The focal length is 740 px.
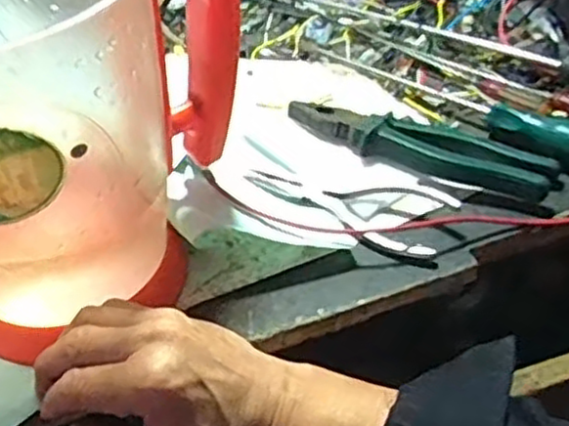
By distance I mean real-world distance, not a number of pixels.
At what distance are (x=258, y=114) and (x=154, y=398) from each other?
318 millimetres

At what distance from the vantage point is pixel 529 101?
2.067 feet

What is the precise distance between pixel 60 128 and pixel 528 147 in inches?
14.22

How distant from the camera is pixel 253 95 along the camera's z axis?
64.5 centimetres

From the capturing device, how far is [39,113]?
33.0 cm

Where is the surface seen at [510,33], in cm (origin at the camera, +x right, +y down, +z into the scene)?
(19.5, -15.5, 69.2)

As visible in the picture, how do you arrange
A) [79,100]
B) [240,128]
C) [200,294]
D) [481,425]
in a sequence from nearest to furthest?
[79,100], [481,425], [200,294], [240,128]

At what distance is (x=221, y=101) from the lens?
48.3cm

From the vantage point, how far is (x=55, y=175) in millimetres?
353

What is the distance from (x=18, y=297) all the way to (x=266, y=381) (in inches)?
5.97

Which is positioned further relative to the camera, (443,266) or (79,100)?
(443,266)

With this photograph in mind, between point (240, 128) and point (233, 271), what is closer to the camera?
point (233, 271)

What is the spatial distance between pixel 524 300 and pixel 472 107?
162 millimetres

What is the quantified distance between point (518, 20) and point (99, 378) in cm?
51.8

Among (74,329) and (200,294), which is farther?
(200,294)

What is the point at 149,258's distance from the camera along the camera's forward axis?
44.8 cm

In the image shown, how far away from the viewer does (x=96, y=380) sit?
372 millimetres

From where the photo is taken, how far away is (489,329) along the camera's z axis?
0.638 meters

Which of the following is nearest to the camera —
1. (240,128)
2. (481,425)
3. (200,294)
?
(481,425)

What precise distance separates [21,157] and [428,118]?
373 mm

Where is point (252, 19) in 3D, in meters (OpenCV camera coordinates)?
(-0.035, -0.199, 0.779)

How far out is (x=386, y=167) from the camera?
0.559m

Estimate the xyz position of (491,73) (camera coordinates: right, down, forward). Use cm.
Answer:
(17.0, -11.5, 65.5)
